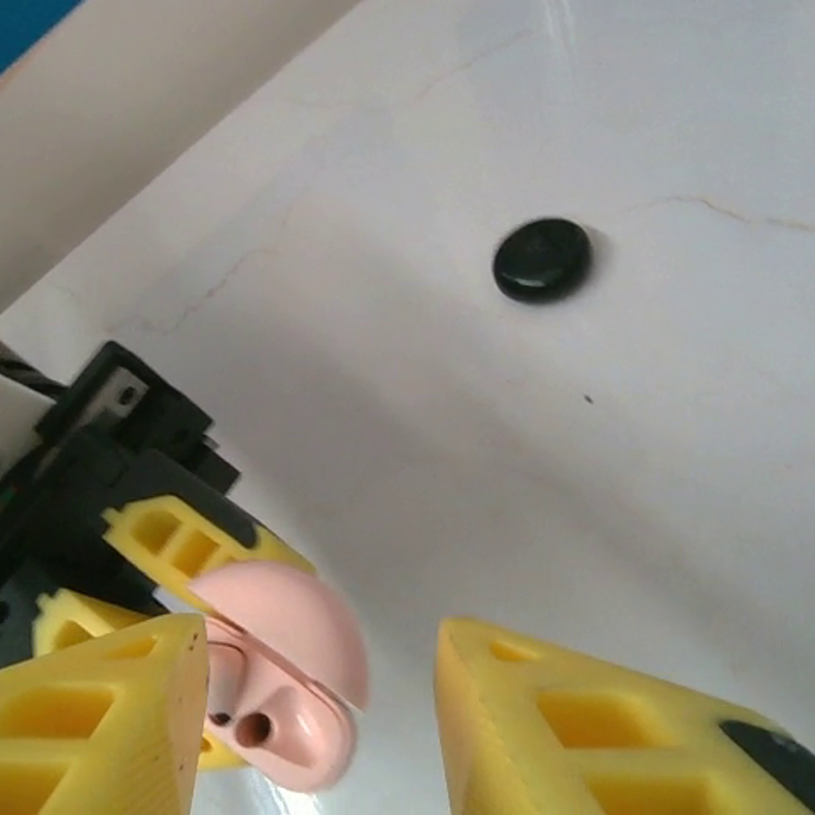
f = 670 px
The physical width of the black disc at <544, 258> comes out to 0.05 m.
